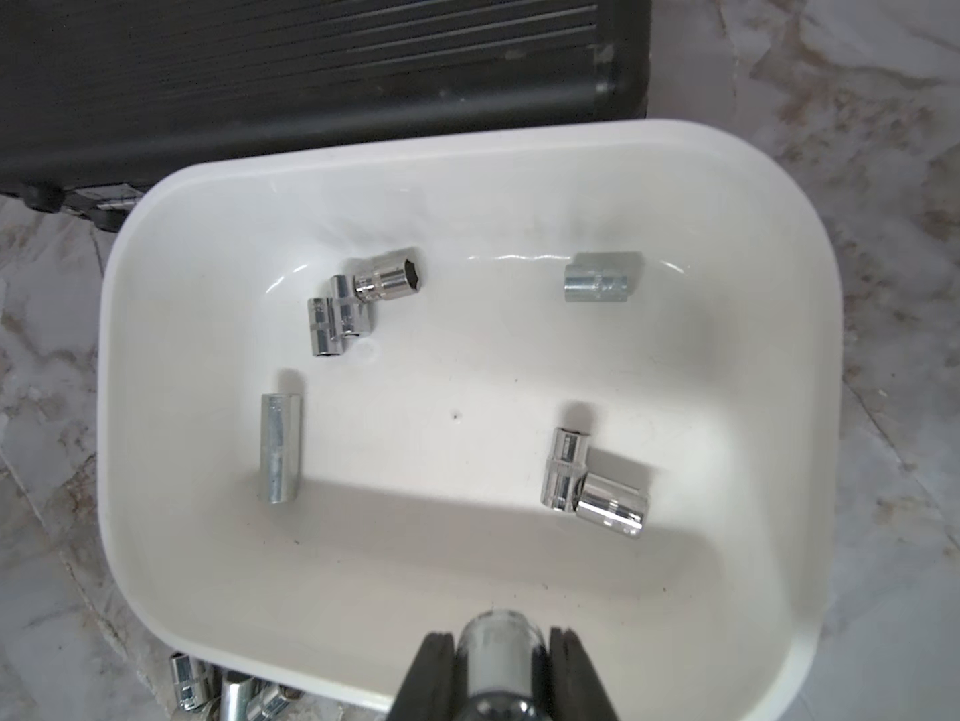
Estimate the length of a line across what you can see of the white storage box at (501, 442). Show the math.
Actual size ≈ 24.5 cm
Endpoints: (97, 434), (836, 450)
Size in pixels = √((836 - 97)² + (450 - 434)²) = 739 px
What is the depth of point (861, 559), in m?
0.166
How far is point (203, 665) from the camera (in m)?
0.240
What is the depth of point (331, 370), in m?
0.220
